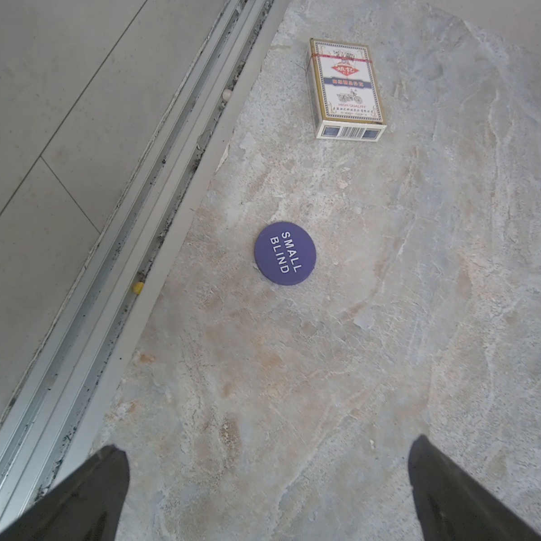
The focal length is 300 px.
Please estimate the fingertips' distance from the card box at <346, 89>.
Roughly 279mm.

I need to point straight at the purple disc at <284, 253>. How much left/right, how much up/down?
Move the gripper 10mm to the right and 5mm up.

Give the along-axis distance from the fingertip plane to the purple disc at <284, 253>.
Approximately 148mm.

